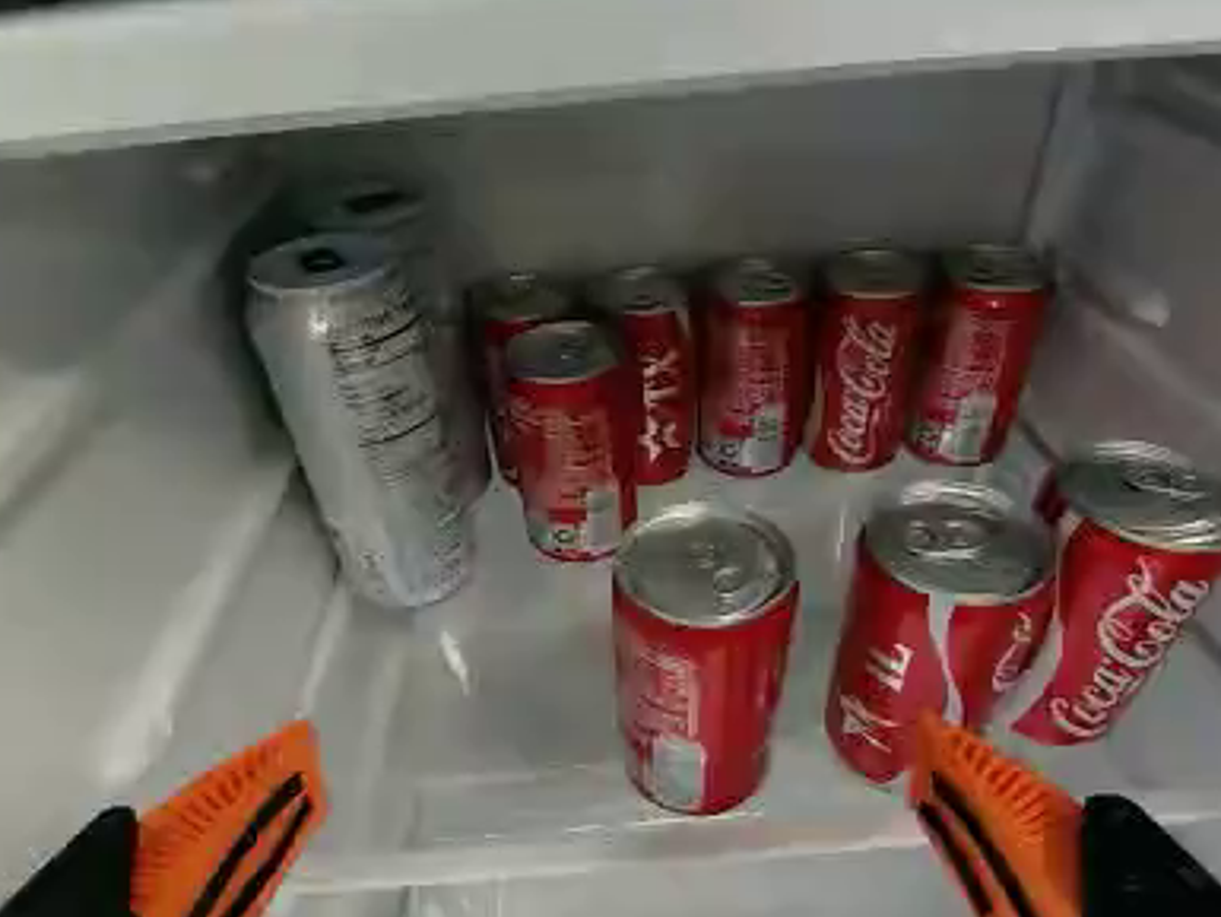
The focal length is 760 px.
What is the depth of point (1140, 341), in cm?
34.4
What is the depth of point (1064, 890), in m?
0.122
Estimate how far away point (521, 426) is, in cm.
33.5
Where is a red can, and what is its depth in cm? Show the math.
Pixel: (705, 658)
Opposite edges: (616, 659), (788, 659)
Apparent size = 788 - 616 = 172 px
Actual size ~ 5.2 cm
Depth = focal length * actual size / apparent size = 760 * 5.2 / 172 = 23.0 cm
